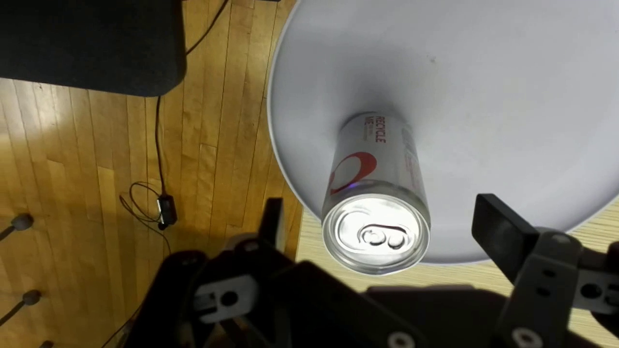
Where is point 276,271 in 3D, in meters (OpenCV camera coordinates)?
(-0.010, 0.027, 0.097)

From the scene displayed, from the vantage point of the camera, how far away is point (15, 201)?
1.512 m

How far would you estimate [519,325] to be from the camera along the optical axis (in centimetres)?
7.4

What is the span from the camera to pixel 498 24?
216mm

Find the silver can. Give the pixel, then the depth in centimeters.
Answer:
(379, 189), 17.6 centimeters

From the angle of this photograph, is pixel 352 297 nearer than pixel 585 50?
Yes

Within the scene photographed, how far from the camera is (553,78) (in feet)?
0.750

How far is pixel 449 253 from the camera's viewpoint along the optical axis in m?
0.301

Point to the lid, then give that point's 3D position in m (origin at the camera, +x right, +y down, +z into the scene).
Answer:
(376, 237), at (0.033, 0.032, 0.181)

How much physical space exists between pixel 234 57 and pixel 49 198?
1058 millimetres

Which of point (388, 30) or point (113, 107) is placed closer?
point (388, 30)

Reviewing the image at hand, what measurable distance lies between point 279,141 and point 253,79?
876 millimetres

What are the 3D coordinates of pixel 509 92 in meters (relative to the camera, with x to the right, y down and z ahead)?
(0.132, -0.054, 0.236)

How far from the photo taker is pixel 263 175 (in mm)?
1256

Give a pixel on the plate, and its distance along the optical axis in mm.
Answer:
(508, 125), 248 mm

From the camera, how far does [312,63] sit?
0.235 meters

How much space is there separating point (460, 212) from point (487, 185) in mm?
30

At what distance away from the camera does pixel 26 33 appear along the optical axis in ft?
0.661

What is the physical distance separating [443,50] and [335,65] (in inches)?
2.73

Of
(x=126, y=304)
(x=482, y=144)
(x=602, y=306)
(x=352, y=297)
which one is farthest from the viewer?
(x=126, y=304)
